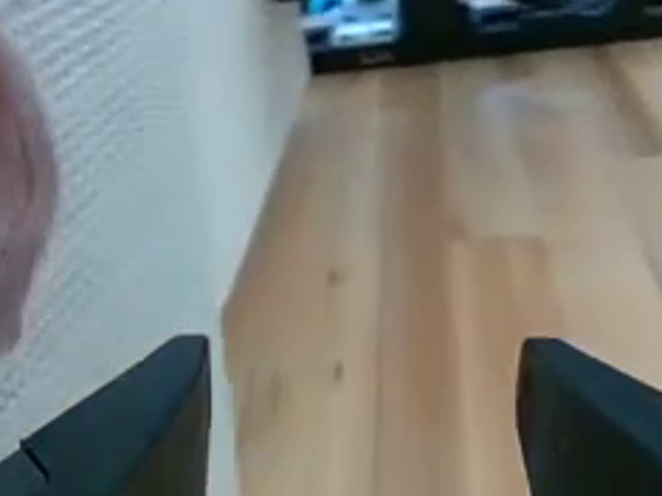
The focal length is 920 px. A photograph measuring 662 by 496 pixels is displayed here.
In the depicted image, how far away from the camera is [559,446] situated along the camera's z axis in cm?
9.3

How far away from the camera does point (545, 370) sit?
0.319 feet

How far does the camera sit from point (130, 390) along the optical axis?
0.086 meters

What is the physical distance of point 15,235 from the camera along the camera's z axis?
0.138 m

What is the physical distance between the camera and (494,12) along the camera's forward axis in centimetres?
65.8
